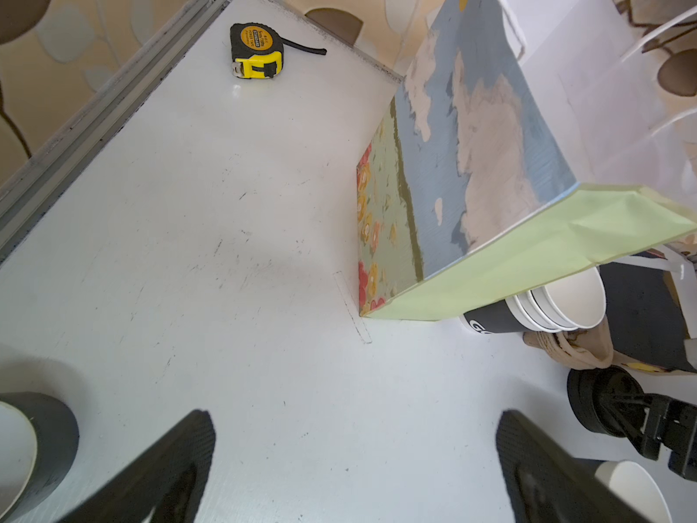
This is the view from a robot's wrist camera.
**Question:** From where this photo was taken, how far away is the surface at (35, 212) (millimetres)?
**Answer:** The surface at (35, 212) sits about 291 mm away.

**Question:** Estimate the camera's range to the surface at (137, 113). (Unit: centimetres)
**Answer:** Depth: 34.3 cm.

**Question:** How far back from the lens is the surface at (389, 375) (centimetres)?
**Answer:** Looks like 33.9 cm.

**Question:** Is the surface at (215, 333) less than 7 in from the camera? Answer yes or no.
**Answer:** no

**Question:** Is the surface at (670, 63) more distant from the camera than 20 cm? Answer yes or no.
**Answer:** yes

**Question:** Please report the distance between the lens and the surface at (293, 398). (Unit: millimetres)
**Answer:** 299 mm or so.

